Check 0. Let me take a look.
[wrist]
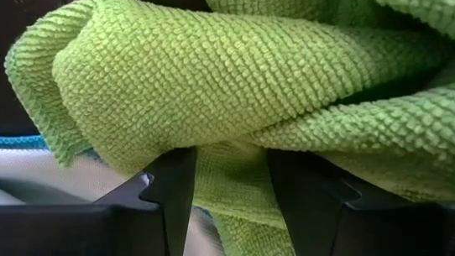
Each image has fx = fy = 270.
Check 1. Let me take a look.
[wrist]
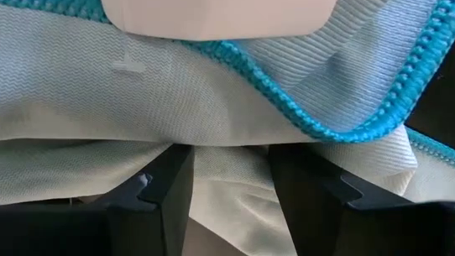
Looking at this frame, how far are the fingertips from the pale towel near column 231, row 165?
0.007 m, roughly.

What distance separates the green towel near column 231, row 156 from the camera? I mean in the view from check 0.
0.097 m.

